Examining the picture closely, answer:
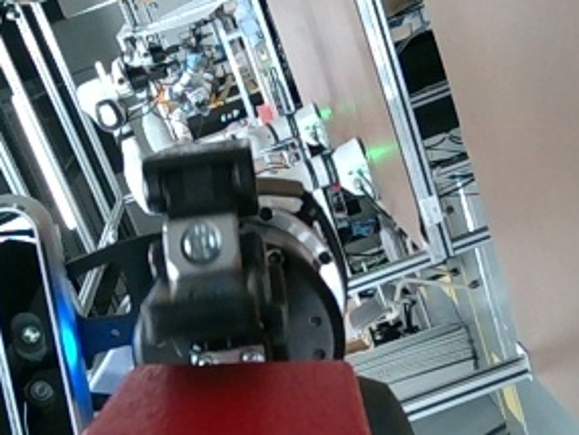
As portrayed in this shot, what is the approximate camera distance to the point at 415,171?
208.7 cm

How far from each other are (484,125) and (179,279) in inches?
47.88

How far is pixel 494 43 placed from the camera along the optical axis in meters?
1.14

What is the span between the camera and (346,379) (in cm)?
15.5

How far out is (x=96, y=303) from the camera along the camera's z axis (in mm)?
261

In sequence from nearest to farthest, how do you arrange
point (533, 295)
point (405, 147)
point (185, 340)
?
1. point (185, 340)
2. point (533, 295)
3. point (405, 147)

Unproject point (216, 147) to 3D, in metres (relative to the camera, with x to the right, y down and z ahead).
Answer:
(-0.017, -0.016, 0.179)

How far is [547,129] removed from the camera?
3.469ft

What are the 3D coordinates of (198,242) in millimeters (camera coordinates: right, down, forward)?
(-20, 6, 174)

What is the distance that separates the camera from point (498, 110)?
122.9cm

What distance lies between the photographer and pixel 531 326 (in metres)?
1.47

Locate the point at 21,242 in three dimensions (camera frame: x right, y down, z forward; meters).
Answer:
(-0.087, 0.008, 0.255)

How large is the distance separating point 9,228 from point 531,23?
86.9 cm

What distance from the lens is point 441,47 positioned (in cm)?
140.9

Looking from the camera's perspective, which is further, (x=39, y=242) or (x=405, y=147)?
(x=405, y=147)

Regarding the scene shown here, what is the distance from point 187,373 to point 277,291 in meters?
0.06

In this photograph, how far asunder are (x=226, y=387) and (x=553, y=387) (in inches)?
56.31

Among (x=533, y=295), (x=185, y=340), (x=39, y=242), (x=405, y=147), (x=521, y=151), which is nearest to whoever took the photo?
(x=185, y=340)

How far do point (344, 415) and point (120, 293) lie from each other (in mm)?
142

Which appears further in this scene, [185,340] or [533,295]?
[533,295]

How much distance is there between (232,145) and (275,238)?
61 mm

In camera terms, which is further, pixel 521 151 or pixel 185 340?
pixel 521 151

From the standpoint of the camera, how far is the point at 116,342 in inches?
9.77
